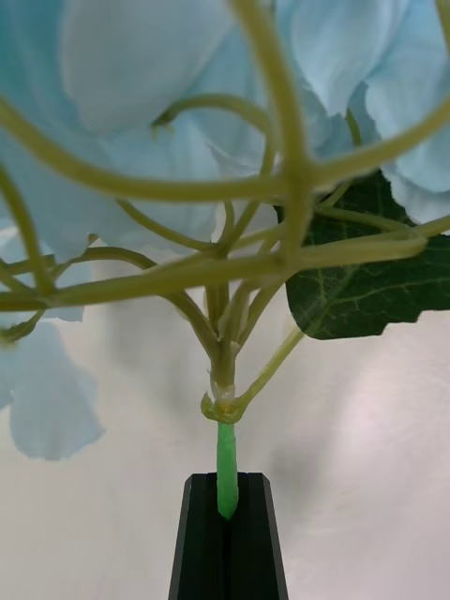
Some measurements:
(1) Point to a dark green leaf, then give the depth in centimetres.
Solution: (370,286), 9.9 cm
(2) What depth does the camera see the surface at (252,368) at?
Solution: 12.4 cm
